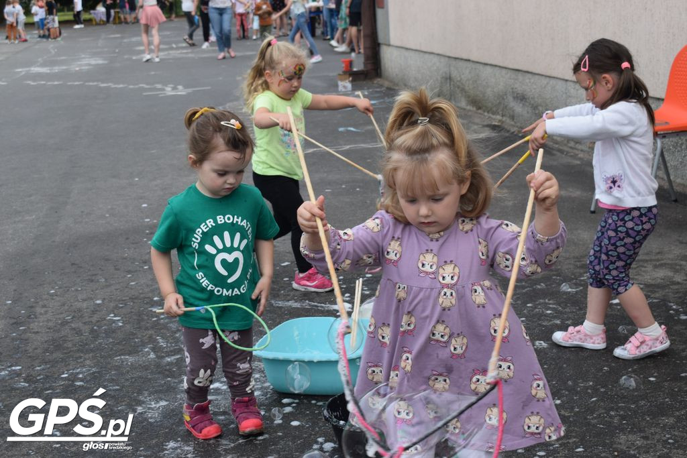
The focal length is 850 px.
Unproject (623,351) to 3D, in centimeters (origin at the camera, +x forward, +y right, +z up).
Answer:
(391, 129, -56)

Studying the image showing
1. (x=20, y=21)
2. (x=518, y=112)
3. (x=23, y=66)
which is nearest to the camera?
(x=518, y=112)

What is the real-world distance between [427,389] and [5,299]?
352cm

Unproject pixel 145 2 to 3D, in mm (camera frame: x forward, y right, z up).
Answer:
(17625, -4124, 4717)

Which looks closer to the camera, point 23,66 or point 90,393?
point 90,393

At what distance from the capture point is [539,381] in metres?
2.49

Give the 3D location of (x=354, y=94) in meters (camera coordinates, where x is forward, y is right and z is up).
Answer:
(12.55, 0.16, 2.00)

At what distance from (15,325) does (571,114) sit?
3201 millimetres

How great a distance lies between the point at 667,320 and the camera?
14.0ft

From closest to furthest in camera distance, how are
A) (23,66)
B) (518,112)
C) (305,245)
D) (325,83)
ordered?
(305,245)
(518,112)
(325,83)
(23,66)

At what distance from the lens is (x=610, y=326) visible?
4258 millimetres

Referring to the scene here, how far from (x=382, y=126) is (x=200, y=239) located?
777cm

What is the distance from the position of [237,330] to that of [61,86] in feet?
44.2

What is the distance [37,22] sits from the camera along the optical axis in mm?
32406

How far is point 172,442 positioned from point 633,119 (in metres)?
2.42

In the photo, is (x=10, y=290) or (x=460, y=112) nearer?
(x=10, y=290)

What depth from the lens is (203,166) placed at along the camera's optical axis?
10.6 ft

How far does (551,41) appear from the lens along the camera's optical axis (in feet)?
27.5

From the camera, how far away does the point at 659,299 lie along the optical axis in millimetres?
4543

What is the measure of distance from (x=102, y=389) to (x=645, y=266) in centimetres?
317

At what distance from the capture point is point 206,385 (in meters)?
3.39

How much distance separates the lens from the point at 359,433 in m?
2.39

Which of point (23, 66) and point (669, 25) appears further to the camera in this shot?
point (23, 66)
